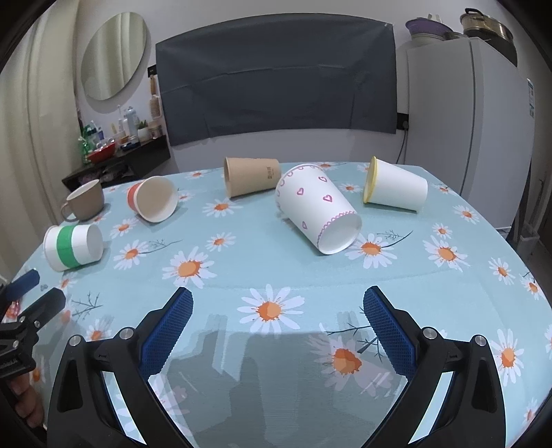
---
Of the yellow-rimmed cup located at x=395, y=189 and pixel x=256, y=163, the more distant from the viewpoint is pixel x=256, y=163.
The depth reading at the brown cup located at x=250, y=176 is 32.0cm.
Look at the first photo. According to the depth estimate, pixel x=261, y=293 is 18.3cm from the camera.
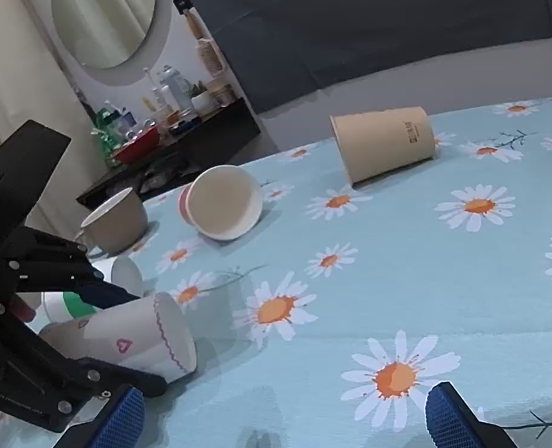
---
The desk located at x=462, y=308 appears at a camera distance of 16.7cm.
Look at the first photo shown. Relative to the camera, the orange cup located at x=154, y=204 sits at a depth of 29.6cm.
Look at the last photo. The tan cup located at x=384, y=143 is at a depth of 30.9cm.
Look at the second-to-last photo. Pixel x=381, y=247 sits 22.0cm from the camera.
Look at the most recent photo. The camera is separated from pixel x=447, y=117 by 41.3cm.
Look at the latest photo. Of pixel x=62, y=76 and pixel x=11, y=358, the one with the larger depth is pixel x=62, y=76.
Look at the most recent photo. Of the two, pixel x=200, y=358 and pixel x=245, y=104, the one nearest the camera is pixel x=200, y=358.
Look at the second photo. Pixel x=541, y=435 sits 9.3cm from the camera.
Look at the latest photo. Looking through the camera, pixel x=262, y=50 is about 101.6cm away.
